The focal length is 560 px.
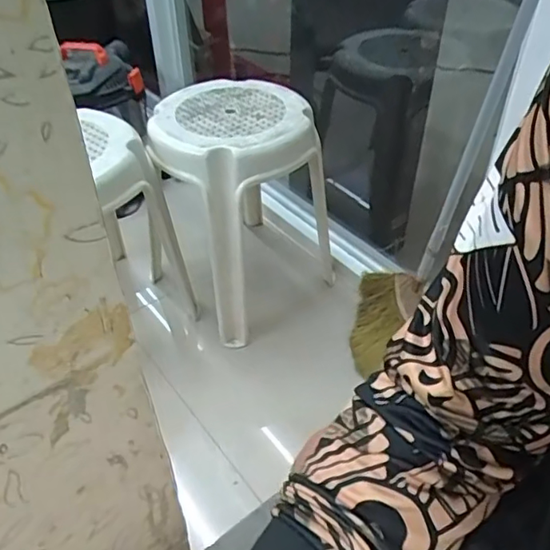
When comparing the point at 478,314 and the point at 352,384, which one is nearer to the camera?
the point at 478,314

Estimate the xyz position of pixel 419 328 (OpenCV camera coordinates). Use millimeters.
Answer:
(92, 35, 361)

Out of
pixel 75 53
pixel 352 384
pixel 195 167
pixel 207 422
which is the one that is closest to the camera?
pixel 195 167

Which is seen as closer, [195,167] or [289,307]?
[195,167]

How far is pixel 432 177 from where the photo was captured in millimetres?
1477

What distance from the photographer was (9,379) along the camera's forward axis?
0.22 meters

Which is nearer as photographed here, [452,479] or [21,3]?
[21,3]

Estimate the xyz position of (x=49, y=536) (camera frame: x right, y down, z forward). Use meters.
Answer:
(-0.118, 0.137, 0.295)

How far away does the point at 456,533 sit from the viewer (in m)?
0.33

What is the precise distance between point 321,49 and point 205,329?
0.90 metres

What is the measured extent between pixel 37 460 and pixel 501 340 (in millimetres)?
240

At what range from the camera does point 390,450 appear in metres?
0.33

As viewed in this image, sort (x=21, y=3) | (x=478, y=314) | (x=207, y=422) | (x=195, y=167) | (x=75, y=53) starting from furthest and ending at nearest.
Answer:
(x=75, y=53)
(x=207, y=422)
(x=195, y=167)
(x=478, y=314)
(x=21, y=3)

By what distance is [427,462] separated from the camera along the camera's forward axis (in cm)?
32.8

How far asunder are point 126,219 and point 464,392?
4.281 ft

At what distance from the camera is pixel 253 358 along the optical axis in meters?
1.26

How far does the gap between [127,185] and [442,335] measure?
77.8 centimetres

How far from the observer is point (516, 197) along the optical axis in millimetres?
280

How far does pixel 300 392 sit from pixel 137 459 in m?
1.00

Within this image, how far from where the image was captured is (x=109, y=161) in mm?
1002

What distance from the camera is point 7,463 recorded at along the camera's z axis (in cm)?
24.8

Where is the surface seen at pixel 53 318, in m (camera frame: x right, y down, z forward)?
(-0.086, 0.017, 0.220)

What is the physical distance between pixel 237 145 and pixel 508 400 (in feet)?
2.58
